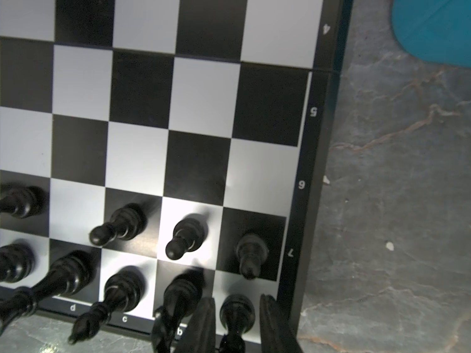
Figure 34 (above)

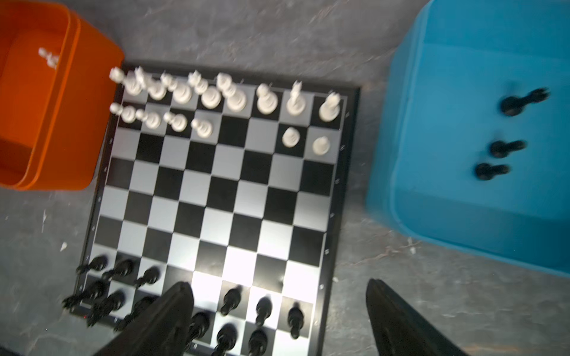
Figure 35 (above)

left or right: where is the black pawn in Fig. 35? right
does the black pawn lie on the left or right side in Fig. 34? left
